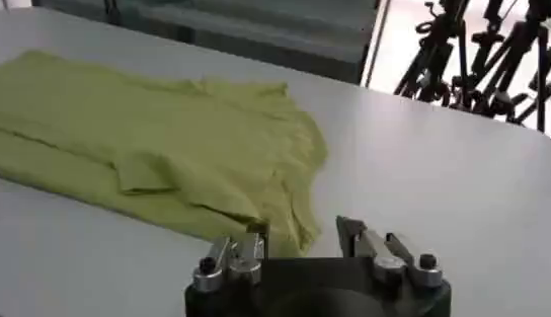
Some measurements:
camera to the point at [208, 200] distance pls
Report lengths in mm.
Roughly 314 millimeters from the viewpoint.
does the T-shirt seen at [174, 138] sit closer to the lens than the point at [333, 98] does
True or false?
true
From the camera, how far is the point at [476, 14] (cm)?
I'd estimate 134.5 centimeters.
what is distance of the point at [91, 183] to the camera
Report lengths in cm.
Depth: 32.9 centimeters.
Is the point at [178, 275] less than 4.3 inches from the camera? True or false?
false
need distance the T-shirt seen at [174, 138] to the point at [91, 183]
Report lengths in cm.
approx 11.2 centimeters
